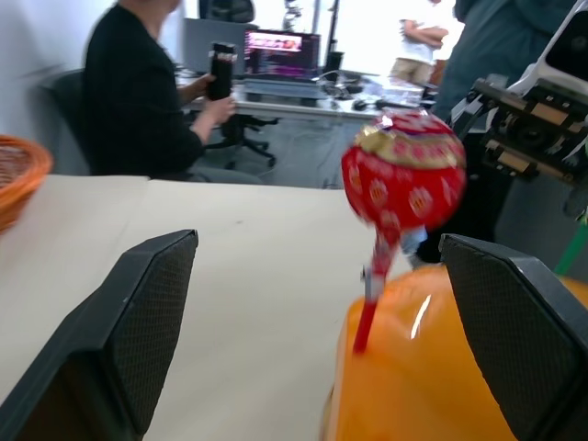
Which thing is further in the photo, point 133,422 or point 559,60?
point 559,60

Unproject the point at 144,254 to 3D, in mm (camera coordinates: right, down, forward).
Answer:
(-31, 7, 76)

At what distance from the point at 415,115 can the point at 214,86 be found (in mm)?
872

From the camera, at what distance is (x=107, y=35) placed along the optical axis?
0.811 m

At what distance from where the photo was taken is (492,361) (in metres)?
0.076

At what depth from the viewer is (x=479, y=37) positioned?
3.034 ft

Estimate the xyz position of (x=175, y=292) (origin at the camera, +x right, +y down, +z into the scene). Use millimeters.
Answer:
(-27, 16, 83)

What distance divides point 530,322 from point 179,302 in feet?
0.242

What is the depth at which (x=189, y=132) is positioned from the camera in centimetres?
89.2

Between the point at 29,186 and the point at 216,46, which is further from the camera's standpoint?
the point at 216,46

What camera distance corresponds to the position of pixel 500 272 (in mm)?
76

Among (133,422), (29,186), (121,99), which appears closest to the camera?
(133,422)

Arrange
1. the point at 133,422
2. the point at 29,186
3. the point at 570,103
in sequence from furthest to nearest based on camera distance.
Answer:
the point at 29,186, the point at 570,103, the point at 133,422

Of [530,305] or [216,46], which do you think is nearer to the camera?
[530,305]

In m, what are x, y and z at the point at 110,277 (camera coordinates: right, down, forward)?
(-0.035, 0.011, 0.070)

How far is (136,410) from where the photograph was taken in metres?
0.065

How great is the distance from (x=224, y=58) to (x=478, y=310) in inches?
38.07

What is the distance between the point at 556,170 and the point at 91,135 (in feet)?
3.130

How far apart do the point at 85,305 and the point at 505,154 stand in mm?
270

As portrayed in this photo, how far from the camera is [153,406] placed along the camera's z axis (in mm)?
73

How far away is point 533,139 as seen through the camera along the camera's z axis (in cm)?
23.8

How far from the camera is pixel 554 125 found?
22.5 centimetres
